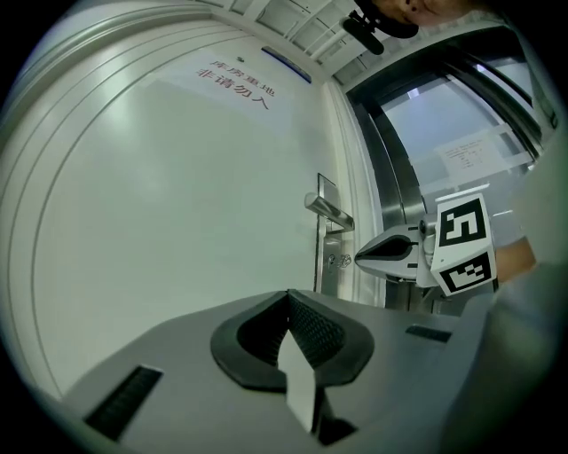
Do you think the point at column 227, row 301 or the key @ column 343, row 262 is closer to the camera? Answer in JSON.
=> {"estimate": "point at column 227, row 301"}
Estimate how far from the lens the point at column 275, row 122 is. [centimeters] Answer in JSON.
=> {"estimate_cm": 24.9}
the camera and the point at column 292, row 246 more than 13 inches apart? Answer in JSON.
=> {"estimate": false}
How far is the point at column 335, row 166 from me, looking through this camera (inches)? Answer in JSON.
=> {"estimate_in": 14.2}
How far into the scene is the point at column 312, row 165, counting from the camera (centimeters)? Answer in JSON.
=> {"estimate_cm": 29.5}
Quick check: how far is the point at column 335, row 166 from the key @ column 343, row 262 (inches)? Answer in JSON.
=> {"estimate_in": 10.6}
